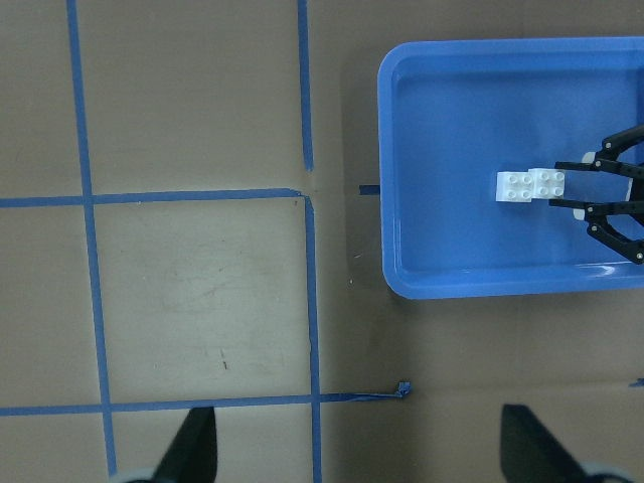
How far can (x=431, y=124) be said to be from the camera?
508 millimetres

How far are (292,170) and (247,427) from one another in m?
0.300

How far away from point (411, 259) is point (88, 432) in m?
0.421

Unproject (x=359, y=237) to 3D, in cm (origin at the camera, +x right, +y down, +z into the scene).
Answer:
(3.9, -0.6, 52.1)

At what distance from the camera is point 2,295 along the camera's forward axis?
1.690 ft

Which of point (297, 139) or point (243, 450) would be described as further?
point (243, 450)

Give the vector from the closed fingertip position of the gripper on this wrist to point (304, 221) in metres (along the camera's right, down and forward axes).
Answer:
(-0.035, -0.081, 0.357)

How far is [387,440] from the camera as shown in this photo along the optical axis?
21.63 inches

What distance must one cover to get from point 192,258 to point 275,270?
92mm

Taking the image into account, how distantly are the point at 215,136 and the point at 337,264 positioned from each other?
0.192 metres

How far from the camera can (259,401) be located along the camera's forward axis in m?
0.539

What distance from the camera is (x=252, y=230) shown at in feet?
1.694

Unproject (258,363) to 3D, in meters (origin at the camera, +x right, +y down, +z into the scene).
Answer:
(-0.076, 0.138, 0.534)

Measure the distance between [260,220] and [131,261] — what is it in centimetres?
14.9

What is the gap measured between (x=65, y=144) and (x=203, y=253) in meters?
0.186

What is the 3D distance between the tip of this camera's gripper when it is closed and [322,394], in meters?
0.398

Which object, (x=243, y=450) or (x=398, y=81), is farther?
(x=243, y=450)

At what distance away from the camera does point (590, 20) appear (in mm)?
501

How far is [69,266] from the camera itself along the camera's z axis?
514mm

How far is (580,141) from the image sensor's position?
0.515 metres

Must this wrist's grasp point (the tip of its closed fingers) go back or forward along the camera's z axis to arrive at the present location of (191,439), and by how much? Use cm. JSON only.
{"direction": "back", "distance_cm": 3.8}

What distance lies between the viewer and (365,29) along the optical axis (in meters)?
0.495

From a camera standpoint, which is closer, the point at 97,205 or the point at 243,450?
the point at 97,205

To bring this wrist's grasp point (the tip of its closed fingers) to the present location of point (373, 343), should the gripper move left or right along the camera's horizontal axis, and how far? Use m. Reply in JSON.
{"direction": "right", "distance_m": 0.044}

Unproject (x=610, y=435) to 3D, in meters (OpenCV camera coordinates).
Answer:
(0.343, 0.231, 0.558)
